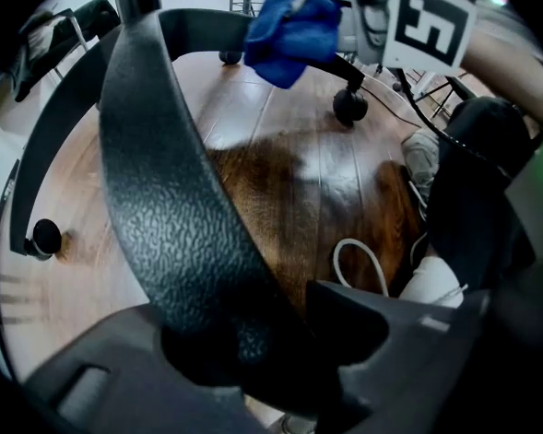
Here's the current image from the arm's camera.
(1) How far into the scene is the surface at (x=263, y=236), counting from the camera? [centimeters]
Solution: 14.3 centimeters
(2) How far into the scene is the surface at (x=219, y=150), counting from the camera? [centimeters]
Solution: 17.1 centimeters
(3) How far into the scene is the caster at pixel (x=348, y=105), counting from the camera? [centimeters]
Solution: 20.3 centimeters
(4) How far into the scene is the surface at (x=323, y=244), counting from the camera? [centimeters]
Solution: 14.7 centimeters
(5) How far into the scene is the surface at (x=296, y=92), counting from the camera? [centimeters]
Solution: 24.6 centimeters
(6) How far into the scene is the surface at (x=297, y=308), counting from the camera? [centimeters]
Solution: 12.3 centimeters
